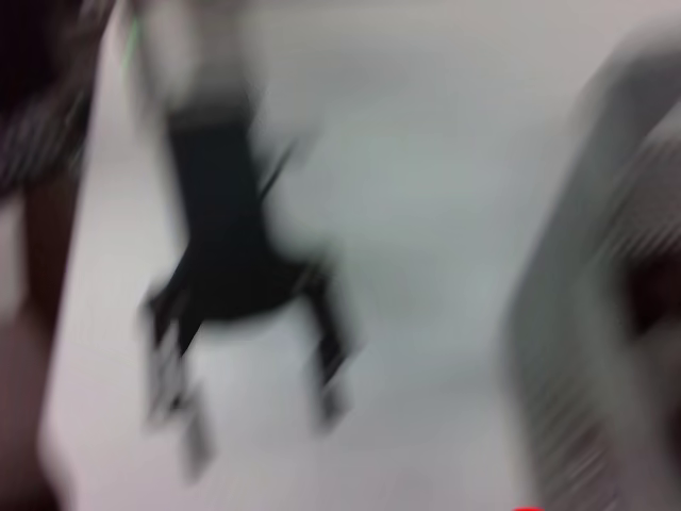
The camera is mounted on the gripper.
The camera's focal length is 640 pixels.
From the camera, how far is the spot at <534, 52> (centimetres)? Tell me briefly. It's roughly 54.5 centimeters from the lens.
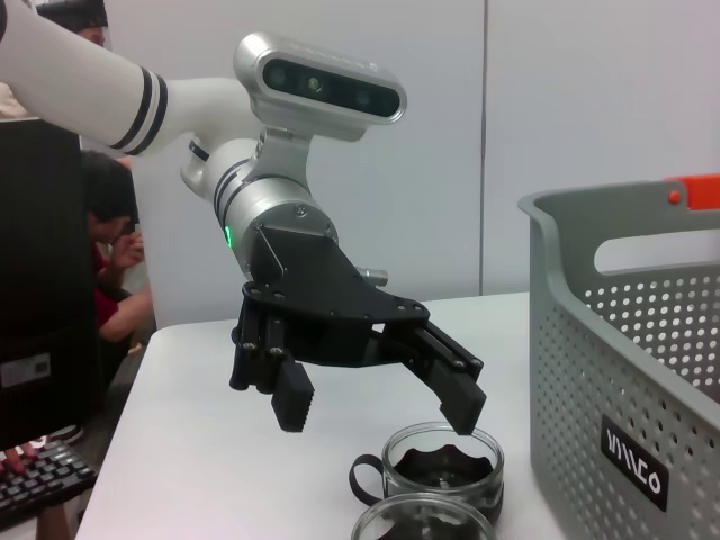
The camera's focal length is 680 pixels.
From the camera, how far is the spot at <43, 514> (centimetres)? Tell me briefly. It's roughly 79.3 centimeters from the lens.
